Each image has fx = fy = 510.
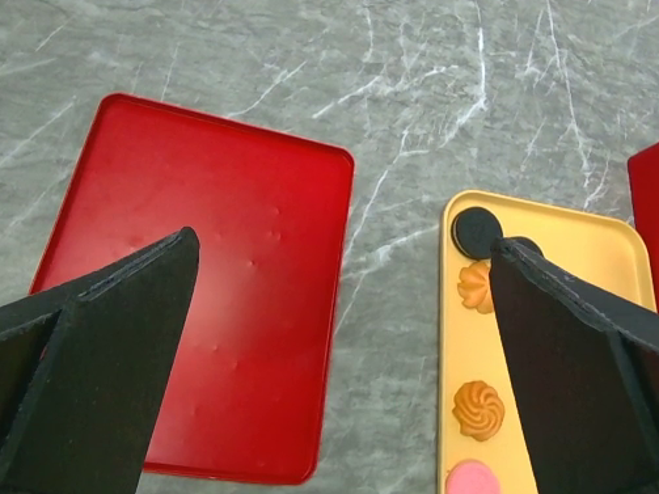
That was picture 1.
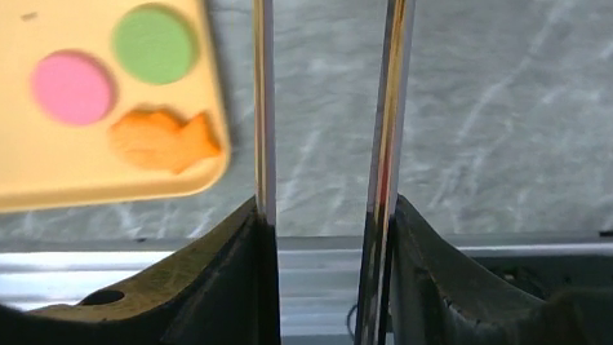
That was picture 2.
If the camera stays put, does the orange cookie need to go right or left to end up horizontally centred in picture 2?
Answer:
right
